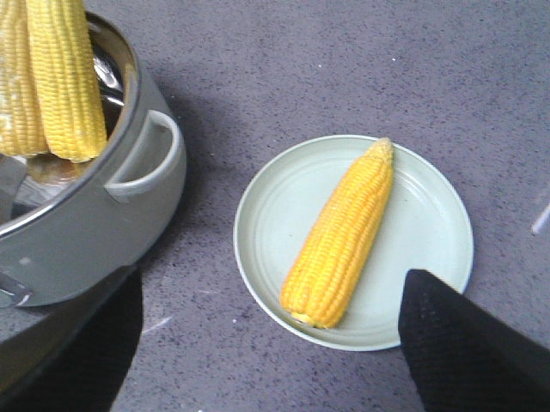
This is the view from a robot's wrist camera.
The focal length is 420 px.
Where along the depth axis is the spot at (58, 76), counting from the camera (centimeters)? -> 34.1 cm.
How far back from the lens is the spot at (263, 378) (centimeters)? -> 33.7 cm.
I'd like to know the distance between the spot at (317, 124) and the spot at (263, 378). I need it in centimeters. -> 25.8 cm.
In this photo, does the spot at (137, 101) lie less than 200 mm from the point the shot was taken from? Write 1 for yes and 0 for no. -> 0
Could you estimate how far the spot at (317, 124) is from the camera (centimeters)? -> 46.2 cm.
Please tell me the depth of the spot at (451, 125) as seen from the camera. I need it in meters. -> 0.443 m.
